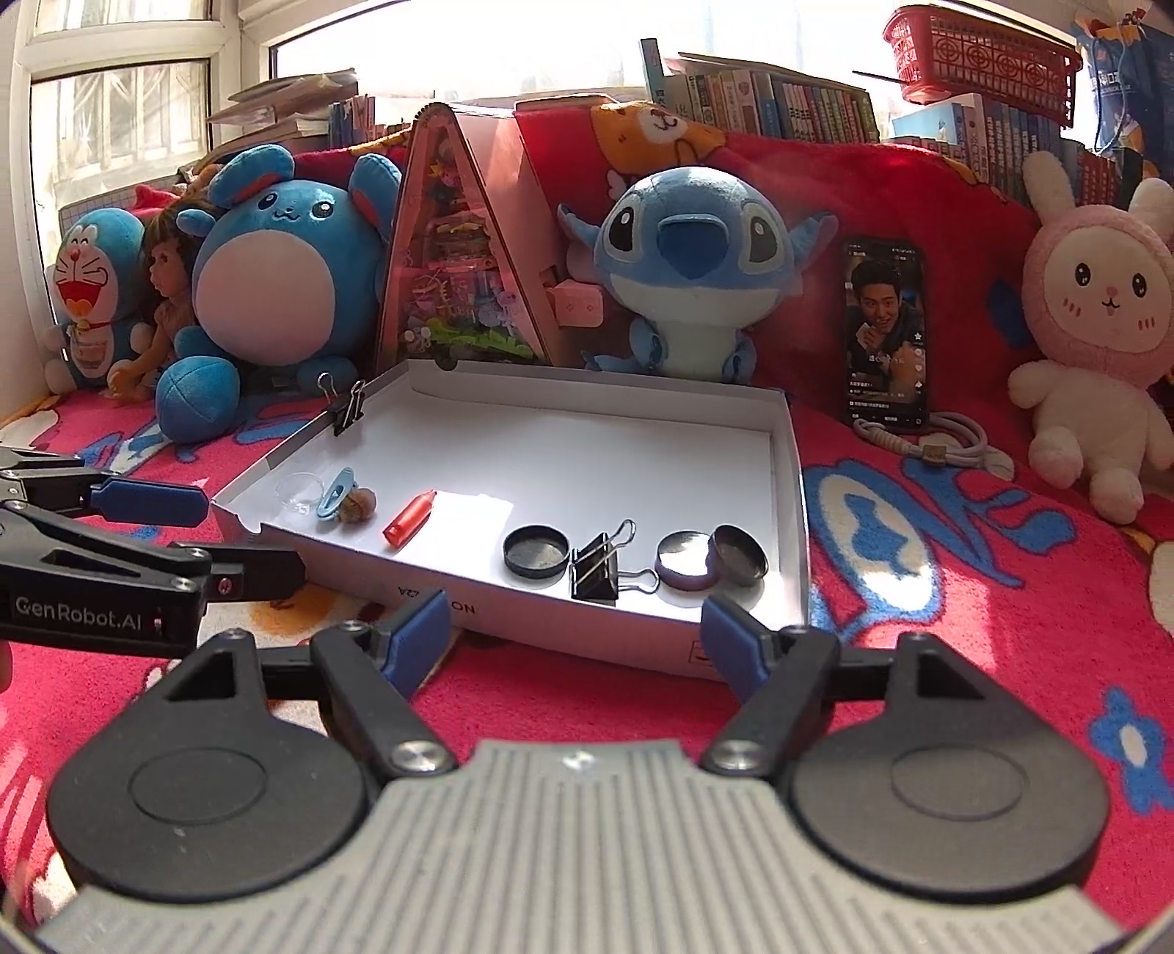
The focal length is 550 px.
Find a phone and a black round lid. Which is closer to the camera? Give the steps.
Phone: pixel (886, 343), depth ≈ 39.0 cm
Black round lid: pixel (536, 551), depth ≈ 27.3 cm
Compare the depths: 27.3 < 39.0
Closer to the camera: black round lid
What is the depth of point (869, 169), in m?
0.371
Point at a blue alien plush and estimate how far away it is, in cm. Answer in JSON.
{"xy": [291, 269], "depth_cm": 39.4}
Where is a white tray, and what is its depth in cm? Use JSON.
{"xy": [577, 452], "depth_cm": 35.9}
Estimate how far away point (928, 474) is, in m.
0.330
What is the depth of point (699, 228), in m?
0.327
